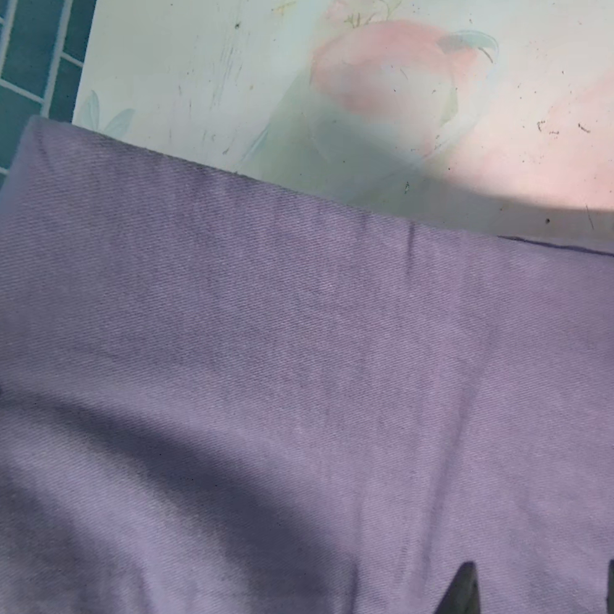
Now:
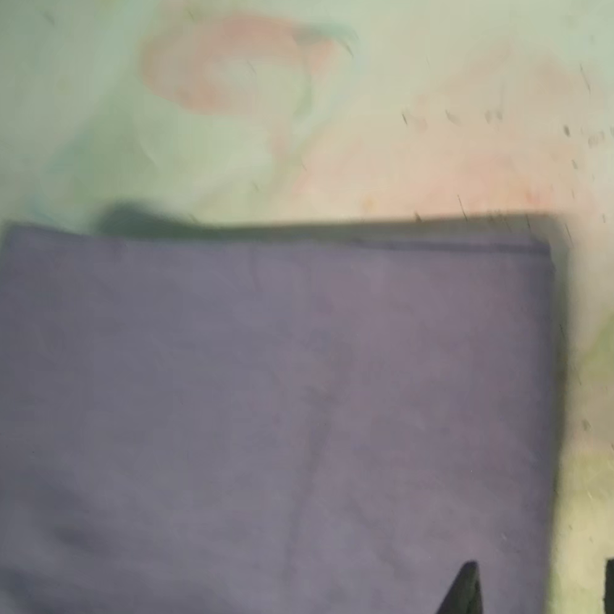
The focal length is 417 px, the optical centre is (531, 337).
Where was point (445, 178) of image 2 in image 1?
[574, 186]
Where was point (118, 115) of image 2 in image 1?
[294, 115]
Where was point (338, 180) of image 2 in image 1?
[477, 182]
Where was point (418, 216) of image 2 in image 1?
[548, 220]
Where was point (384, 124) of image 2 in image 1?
[520, 132]
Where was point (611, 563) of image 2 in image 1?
on the gripper
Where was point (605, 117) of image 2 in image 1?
out of view
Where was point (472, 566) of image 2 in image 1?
on the gripper
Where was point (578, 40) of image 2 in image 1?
out of view
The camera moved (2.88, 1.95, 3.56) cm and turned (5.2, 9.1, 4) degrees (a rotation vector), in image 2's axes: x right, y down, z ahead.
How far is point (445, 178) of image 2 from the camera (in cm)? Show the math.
Match in image 1: (574, 186)
Lens distortion: small, but non-square pixels can throw off triangulation
Depth by eye ~ 24.3 cm
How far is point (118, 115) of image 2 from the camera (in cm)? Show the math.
Match in image 1: (294, 115)
Lens distortion: small, but non-square pixels can throw off triangulation
Depth by eye ~ 30.9 cm
